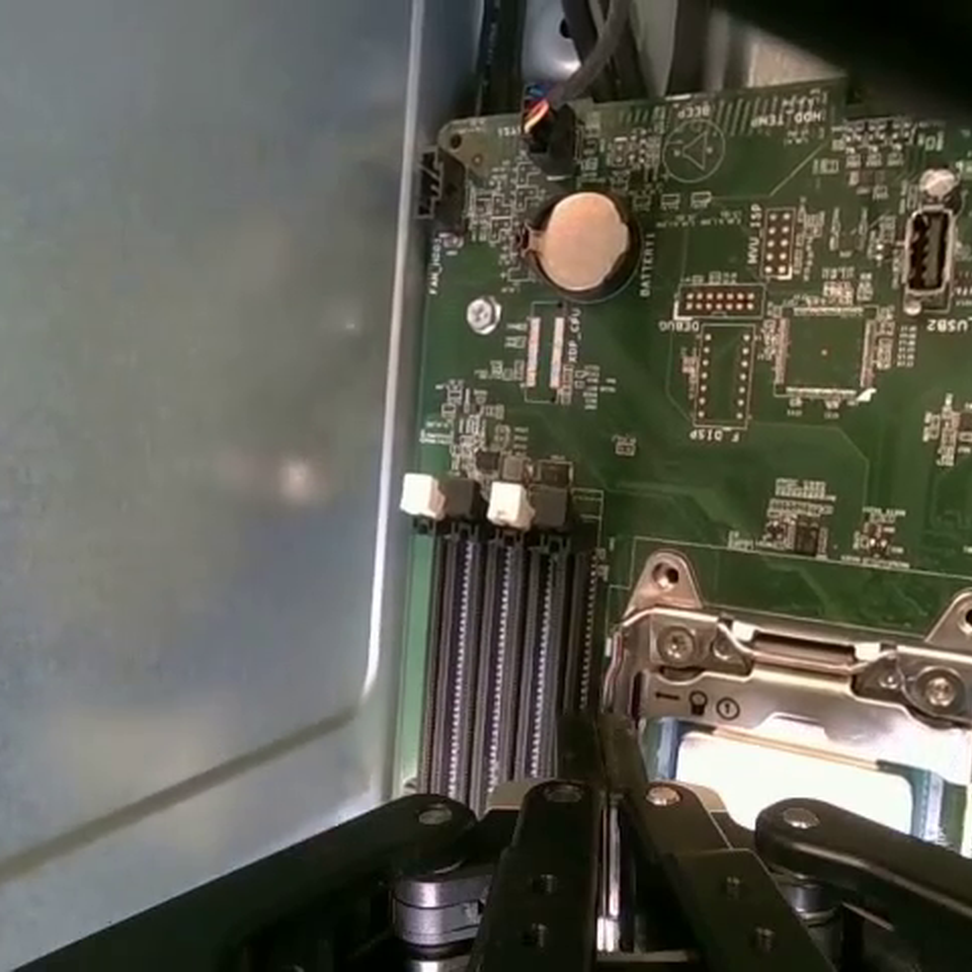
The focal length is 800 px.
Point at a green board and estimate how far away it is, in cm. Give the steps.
Location: (952, 444)
Edge pixels: (698, 574), (957, 128)
Apparent span = √((957 − 698)² + (574 − 128)²) = 516 px
Real span ≈ 9.1 cm
Distance from the camera = focal length × real span ÷ apparent span = 800 × 9.1 ÷ 516 = 14.1 cm
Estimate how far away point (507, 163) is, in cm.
17.2
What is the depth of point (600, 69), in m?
0.166
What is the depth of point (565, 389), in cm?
16.8
